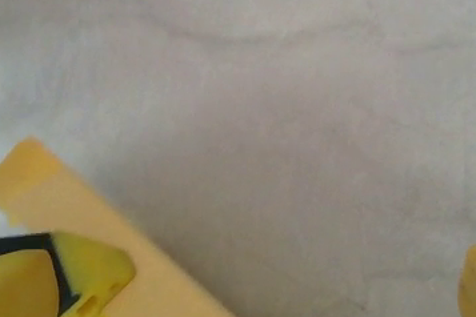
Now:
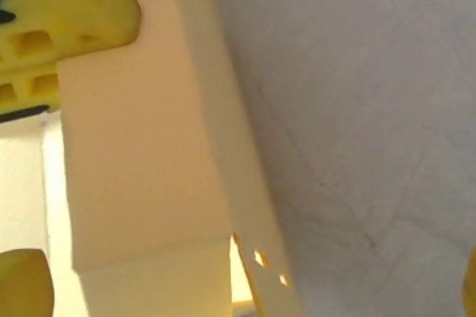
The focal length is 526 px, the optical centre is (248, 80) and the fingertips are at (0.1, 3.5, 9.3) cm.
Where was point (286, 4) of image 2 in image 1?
[220, 177]
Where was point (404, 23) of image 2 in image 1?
[301, 148]
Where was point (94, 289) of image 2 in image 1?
out of view
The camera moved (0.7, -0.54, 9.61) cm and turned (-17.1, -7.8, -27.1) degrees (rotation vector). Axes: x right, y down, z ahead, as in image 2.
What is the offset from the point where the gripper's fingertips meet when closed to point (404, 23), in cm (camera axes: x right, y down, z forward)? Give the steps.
Same point in image 1: (301, 148)
Lens distortion: small
Without the rotation = (301, 148) rotated by (17.1, 7.8, 27.1) degrees = (372, 30)
Parallax in x = 372 - 404 = -32 px
Pixels from centre = 372 - 248 = 124 px
Depth = (focal length · move right - pixels from centre · move ahead) / parallax = (526 · 0.7 - 124 · 9.61) / (-32) = (368.2 - 1191.64) / (-32) = -823.44 / (-32) = 25.7 cm
Right of the camera = (x - centre x) · depth / focal length = (404 - 248) · 25.7 / 526 = 7.6 cm
Down from the camera = (y - centre y) · depth / focal length = (23 - 80) · 25.7 / 526 = -2.8 cm
From the fingertips = (right, down, depth) - fingertips = (7.6, -2.8, 25.7) - (0.1, 3.5, 9.3) = (7.5, -6.3, 16.4) cm
Between the fingers? no
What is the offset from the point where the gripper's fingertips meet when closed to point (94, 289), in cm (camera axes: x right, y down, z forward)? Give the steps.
Same point in image 1: out of view, so can't triangulate
Estimated depth ≈ 12.2 cm
Right of the camera = (x - centre x) · depth / focal length = (94 - 248) · 12.2 / 526 = -3.6 cm
Down from the camera = (y - centre y) · depth / focal length = (289 - 80) · 12.2 / 526 = 4.8 cm
From the fingertips = (right, down, depth) - fingertips = (-3.6, 4.8, 12.2) - (0.1, 3.5, 9.3) = (-3.7, 1.3, 2.9) cm
Between the fingers? no
